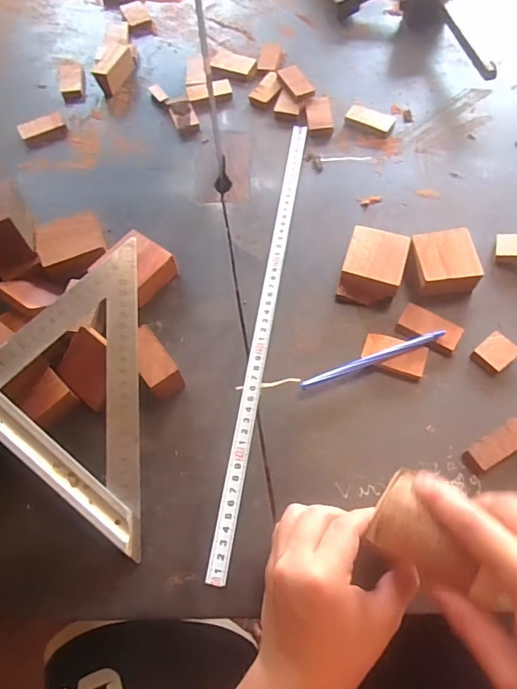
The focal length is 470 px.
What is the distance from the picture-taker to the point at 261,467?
38.8 cm

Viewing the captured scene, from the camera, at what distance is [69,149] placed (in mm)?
568

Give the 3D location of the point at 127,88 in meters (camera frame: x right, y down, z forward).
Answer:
(-0.170, -0.333, 0.621)

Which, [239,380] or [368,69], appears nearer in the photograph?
[239,380]

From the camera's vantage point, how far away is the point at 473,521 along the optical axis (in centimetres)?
25.6

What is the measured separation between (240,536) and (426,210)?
37.9 centimetres

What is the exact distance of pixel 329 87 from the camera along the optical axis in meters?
0.598

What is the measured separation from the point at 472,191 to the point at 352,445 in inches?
12.57

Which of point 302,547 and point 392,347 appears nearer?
point 302,547

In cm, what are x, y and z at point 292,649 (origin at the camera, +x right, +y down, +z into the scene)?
(2.1, 18.5, 28.0)

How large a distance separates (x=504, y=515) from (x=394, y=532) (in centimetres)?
6.3

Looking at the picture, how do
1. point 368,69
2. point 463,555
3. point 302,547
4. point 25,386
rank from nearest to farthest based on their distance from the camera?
1. point 463,555
2. point 302,547
3. point 25,386
4. point 368,69

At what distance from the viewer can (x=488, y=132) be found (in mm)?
556

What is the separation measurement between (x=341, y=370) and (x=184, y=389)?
14.0 cm

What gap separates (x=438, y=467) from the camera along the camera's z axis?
0.380 m

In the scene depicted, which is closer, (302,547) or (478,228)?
(302,547)

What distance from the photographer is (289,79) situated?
595 millimetres

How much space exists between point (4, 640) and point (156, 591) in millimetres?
947

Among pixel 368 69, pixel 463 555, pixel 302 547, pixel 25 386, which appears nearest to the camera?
pixel 463 555

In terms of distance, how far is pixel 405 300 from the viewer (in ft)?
1.509

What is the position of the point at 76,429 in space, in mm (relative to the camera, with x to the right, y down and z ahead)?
(-156, 73, 400)

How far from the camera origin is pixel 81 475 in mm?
354

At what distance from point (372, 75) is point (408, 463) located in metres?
0.499
